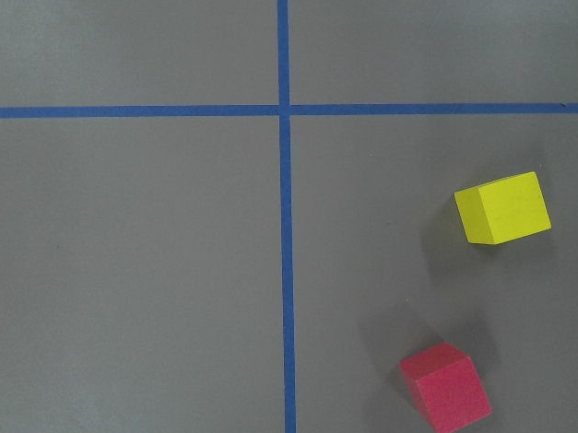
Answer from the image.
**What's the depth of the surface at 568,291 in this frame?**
About 15.8 in.

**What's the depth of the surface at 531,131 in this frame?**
About 16.0 in.

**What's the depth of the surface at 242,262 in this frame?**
About 15.4 in.

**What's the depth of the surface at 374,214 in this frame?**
About 15.7 in.

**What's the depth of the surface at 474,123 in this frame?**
About 15.9 in.

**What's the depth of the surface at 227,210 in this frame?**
About 15.4 in.

